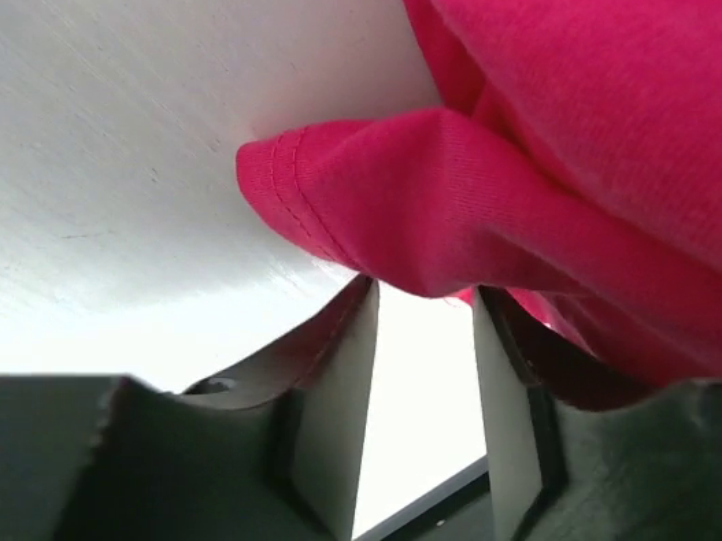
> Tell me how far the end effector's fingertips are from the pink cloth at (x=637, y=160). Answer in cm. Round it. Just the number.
8
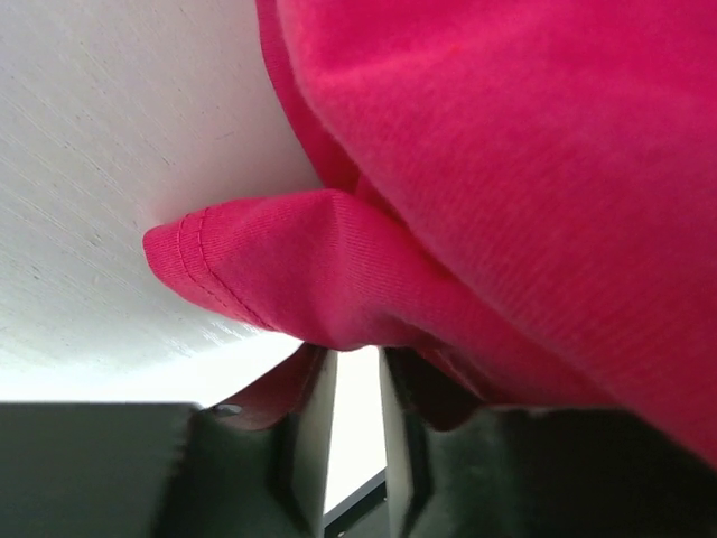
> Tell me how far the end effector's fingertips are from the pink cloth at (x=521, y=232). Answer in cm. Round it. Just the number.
9
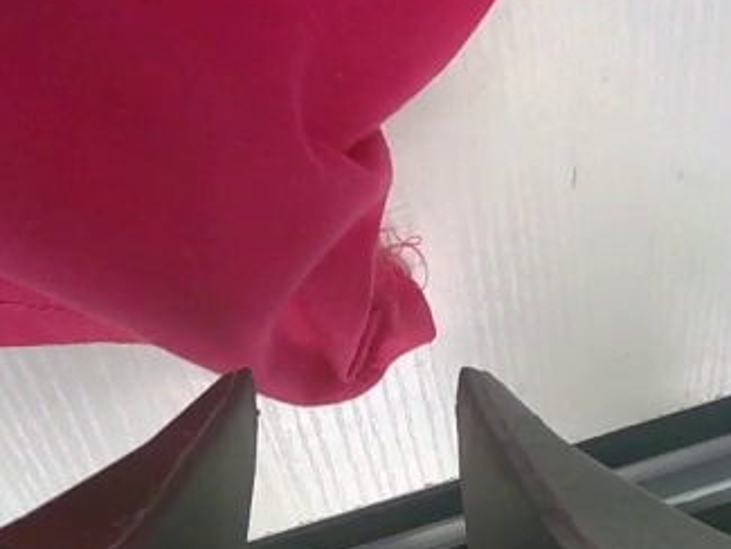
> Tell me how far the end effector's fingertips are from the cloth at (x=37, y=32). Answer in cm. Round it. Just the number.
8
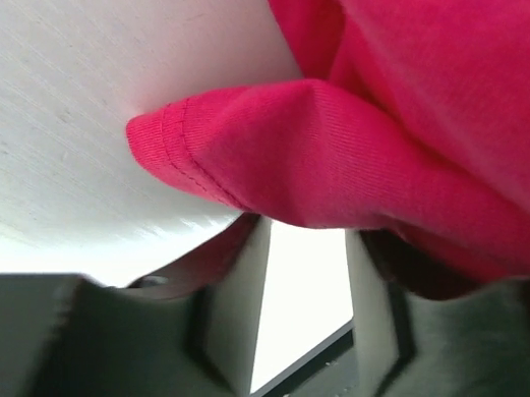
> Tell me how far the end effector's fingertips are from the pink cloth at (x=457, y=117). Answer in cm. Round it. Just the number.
8
